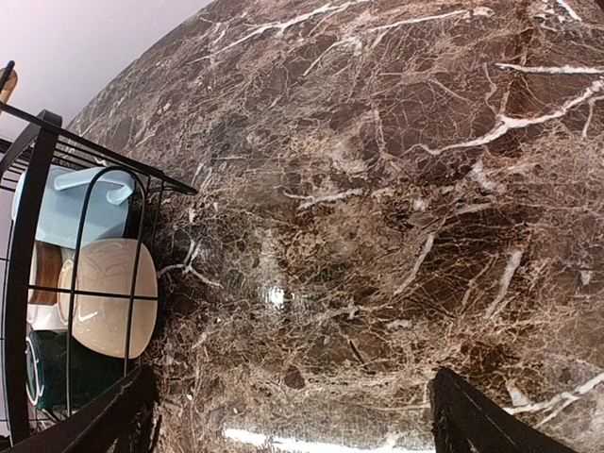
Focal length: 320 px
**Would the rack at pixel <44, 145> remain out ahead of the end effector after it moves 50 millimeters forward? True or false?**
True

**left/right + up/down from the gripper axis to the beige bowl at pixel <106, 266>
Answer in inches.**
It's 6.0 inches left and 1.6 inches down.

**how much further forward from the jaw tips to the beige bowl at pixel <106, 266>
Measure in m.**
Roughly 0.132 meters.

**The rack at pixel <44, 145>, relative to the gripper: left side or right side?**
Easy: left.

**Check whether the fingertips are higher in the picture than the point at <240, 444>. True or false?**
True.

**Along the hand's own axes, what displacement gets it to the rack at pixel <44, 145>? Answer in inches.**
Shift 6.1 inches left, 2.6 inches up and 3.9 inches forward.

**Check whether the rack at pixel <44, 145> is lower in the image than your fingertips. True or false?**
False.

